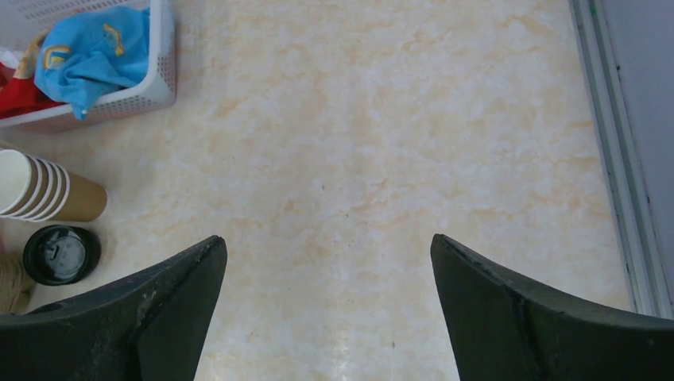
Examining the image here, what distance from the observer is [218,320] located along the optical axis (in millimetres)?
494

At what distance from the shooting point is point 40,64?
46.9 centimetres

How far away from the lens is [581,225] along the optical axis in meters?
0.438

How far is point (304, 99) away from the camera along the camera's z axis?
0.551 meters

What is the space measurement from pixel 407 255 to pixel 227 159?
316 mm

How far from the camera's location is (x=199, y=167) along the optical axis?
55.8 centimetres

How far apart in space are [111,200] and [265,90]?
0.319 meters

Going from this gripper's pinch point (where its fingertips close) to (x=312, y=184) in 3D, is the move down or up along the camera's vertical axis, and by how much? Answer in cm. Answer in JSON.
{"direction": "up", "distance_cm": 3.3}

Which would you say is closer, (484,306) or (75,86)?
(484,306)

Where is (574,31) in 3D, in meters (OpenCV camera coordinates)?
(0.349, -0.238, 0.499)

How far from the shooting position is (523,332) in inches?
3.04

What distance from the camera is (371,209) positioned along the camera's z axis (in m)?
0.492

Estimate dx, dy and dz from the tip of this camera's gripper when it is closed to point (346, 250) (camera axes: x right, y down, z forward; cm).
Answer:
(1.7, 6.1, 33.6)

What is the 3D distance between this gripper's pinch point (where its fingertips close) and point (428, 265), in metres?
0.345

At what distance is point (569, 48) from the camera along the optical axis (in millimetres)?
494

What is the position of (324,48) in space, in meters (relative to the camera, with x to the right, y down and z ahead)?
(-0.021, -0.238, 0.566)

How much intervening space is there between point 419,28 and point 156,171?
1.599 ft

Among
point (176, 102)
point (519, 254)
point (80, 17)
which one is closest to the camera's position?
point (519, 254)

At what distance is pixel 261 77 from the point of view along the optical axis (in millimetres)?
576

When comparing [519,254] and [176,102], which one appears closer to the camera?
[519,254]

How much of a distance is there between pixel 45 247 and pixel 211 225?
26.9 cm

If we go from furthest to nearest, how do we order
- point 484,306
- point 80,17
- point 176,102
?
point 176,102 > point 80,17 > point 484,306

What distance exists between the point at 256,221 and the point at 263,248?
43 millimetres

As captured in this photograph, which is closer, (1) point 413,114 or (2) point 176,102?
(1) point 413,114

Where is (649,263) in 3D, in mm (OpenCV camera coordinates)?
(385, 88, 418)

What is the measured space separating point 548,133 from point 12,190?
716 millimetres

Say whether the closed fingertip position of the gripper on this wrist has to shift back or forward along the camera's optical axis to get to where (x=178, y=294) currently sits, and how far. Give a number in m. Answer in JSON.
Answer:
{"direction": "back", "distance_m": 0.047}
